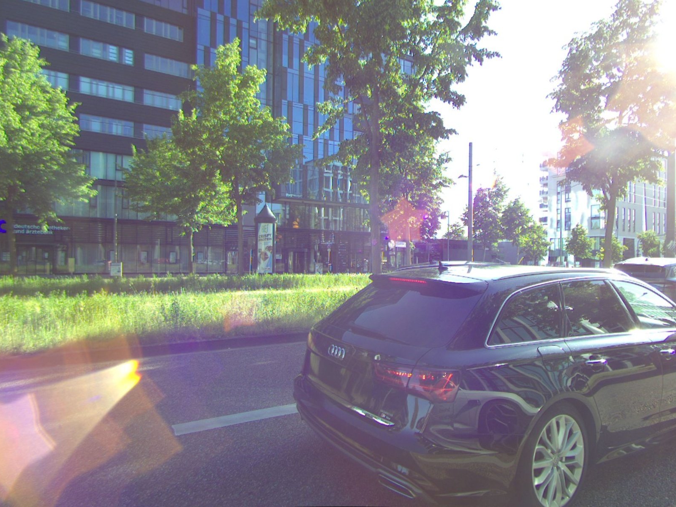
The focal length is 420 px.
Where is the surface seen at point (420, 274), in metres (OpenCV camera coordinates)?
(0.53, 0.13, 2.66)

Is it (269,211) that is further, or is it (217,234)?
(217,234)

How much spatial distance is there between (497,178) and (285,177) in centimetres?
3016

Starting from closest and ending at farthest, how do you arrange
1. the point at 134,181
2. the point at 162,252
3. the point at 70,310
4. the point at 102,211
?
the point at 70,310 → the point at 134,181 → the point at 102,211 → the point at 162,252

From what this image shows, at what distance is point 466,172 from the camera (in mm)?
27135

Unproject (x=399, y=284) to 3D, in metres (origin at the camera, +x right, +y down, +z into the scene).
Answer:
(0.39, 0.19, 2.61)

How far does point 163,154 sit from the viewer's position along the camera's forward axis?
1118 inches

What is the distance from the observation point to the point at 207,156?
59.8ft

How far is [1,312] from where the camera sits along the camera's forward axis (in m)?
6.80

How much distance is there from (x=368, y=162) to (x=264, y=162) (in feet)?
35.3

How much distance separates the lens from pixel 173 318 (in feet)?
22.4

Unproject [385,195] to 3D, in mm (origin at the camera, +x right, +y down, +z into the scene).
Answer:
(3047, -3518, 26391)

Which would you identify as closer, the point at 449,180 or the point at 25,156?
the point at 25,156

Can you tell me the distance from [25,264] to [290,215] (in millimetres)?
30116

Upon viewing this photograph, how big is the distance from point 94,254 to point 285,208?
85.2ft

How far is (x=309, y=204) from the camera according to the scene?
4969cm

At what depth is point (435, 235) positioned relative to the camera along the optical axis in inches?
1617

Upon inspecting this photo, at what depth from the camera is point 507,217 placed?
2839cm

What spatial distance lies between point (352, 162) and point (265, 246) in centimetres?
2120

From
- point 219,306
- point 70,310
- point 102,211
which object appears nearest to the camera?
point 70,310

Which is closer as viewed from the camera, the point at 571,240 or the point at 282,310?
the point at 282,310

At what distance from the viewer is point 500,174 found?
44.1 meters

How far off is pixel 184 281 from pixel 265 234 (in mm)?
13348
